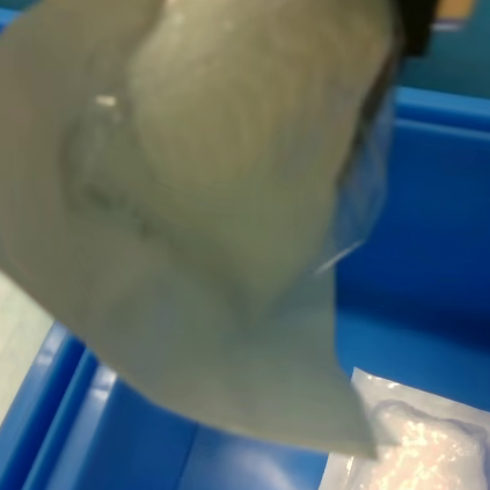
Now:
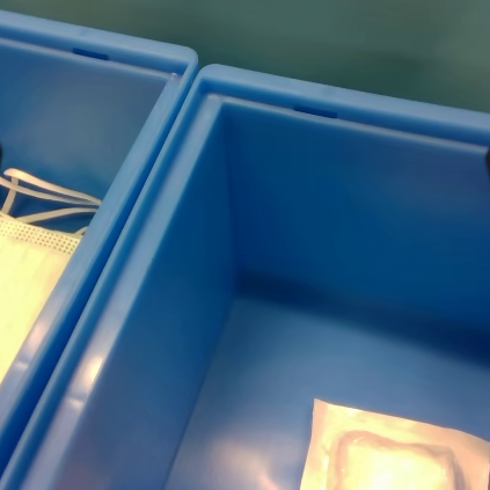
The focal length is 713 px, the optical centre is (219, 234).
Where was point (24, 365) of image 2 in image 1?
[48, 359]
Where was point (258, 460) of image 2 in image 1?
[270, 461]
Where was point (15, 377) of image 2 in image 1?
[39, 372]
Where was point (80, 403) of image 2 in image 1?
[104, 394]
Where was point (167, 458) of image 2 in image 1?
[181, 457]
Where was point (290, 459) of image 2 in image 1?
[302, 456]
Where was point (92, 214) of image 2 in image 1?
hidden
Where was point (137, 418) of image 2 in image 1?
[154, 415]
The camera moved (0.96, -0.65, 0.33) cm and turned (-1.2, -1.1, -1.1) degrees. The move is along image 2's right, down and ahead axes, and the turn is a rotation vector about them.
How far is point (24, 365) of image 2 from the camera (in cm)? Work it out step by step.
Same point in image 1: (48, 359)
Lens distortion: small
Corrected for the turn = (48, 359) rotated by (1.2, 1.1, 1.1) degrees = (61, 340)
Shift in x = 61 - 24 = 37 px
Pixels from centre = 61 - 219 = -158 px
Depth = (focal length * move right - pixels from centre * move ahead) / shift = (713 * 0.96 - (-158) * 0.33) / 37 = (684.48 - (-52.14)) / 37 = 736.62 / 37 = 19.9 cm
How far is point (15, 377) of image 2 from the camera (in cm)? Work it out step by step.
Same point in image 1: (39, 372)
Lens distortion: small
Corrected for the turn = (39, 372) rotated by (1.2, 1.1, 1.1) degrees = (52, 353)
Shift in x = 52 - 15 = 37 px
Pixels from centre = 52 - 219 = -167 px
Depth = (focal length * move right - pixels from centre * move ahead) / shift = (713 * 0.96 - (-167) * 0.33) / 37 = (684.48 - (-55.11)) / 37 = 739.59 / 37 = 20.0 cm
